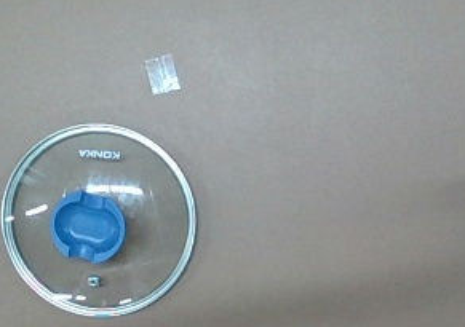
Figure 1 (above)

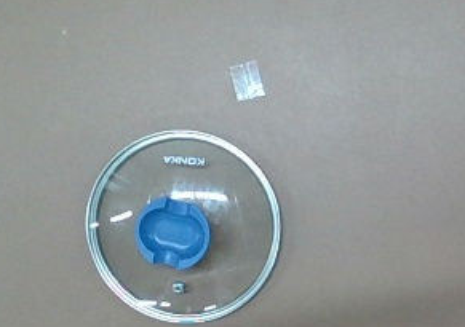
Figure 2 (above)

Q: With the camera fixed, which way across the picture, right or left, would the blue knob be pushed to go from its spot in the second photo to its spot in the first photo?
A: Left
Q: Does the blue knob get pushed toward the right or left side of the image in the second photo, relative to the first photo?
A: Right
